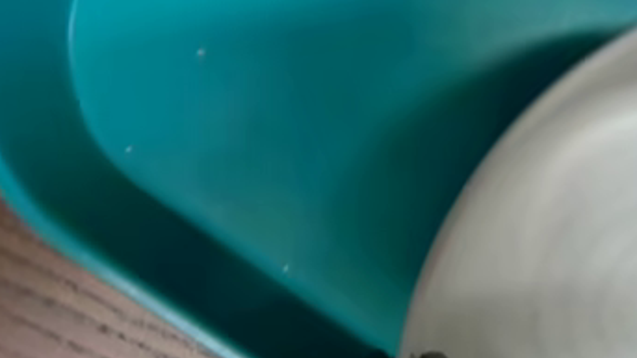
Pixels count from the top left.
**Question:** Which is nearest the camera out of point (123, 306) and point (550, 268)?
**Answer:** Point (550, 268) is nearer the lens.

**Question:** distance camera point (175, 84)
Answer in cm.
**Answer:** 13.0 centimetres.

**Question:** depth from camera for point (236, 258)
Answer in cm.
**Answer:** The camera is 13.3 centimetres from point (236, 258).

